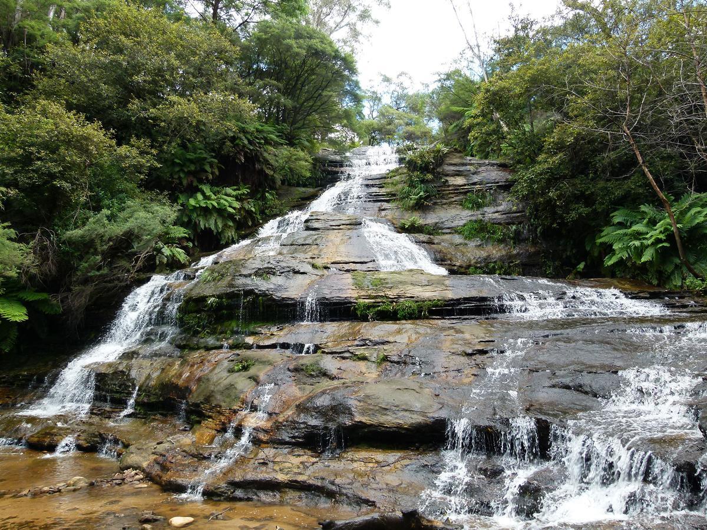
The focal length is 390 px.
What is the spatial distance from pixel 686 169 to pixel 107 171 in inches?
659

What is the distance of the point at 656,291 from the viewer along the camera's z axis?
9156 millimetres

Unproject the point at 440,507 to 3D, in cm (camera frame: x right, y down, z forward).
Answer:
(99, 278, 445)

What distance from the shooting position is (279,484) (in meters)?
5.12

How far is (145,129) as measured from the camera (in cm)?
1485

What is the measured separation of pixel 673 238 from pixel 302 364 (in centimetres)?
969

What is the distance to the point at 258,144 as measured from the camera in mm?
17172

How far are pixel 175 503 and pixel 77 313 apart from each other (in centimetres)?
763

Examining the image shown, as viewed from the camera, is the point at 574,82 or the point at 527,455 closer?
the point at 527,455

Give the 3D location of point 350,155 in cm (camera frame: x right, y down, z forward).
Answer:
(-17, -697, 2484)

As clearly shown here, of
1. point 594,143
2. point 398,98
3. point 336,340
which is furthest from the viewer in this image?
point 398,98

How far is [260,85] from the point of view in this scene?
18.0 m

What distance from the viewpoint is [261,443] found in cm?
598

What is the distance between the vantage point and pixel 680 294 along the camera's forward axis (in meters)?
9.00

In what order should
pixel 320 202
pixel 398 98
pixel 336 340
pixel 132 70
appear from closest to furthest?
pixel 336 340
pixel 132 70
pixel 320 202
pixel 398 98

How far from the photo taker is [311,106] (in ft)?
68.4

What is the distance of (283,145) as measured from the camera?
18.9m

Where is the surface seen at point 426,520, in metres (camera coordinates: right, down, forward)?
(0.79, 2.78, 4.23)

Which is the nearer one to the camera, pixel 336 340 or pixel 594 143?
pixel 336 340

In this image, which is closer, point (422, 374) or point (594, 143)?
point (422, 374)

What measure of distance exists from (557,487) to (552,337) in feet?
10.6

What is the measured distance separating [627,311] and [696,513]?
5.62m

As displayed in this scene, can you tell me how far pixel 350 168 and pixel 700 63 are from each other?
1592cm
